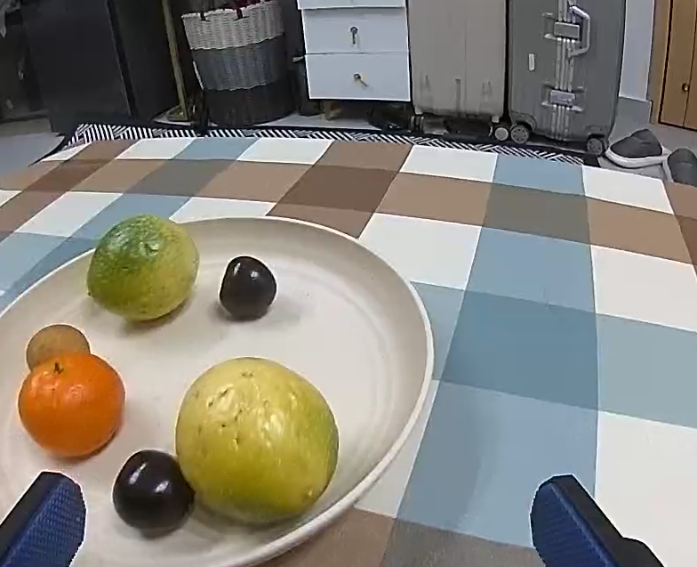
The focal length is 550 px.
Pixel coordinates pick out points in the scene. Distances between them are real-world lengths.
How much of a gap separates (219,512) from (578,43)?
1.741m

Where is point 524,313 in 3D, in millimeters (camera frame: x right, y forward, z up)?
(88, 261, -14)

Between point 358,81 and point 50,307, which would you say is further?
point 358,81

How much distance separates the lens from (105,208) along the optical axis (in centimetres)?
39.3

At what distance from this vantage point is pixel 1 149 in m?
2.402

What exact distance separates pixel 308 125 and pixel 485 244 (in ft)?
5.790

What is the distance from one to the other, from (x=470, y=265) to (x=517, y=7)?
1.544 m

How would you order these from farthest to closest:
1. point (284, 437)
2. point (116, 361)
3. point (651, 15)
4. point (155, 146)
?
point (651, 15)
point (155, 146)
point (116, 361)
point (284, 437)

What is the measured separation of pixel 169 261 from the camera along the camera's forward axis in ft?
0.825

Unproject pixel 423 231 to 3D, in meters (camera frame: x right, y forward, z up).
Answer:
(0.046, 0.331, 0.032)

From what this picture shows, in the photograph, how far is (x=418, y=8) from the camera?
161.8 cm

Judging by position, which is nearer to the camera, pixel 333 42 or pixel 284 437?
pixel 284 437

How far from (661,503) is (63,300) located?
11.61 inches

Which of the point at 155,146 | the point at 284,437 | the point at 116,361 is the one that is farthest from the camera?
the point at 155,146

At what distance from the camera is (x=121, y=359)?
9.57 inches

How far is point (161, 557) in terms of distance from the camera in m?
0.159

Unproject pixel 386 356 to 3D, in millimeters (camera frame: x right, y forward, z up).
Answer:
(16, 233, -31)

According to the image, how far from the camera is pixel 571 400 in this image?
0.700 ft

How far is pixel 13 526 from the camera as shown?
7.5 centimetres

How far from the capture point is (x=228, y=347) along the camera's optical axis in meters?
0.248

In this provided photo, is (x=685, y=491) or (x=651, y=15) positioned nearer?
(x=685, y=491)

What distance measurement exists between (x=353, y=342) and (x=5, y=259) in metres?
0.276

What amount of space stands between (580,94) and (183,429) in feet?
5.802
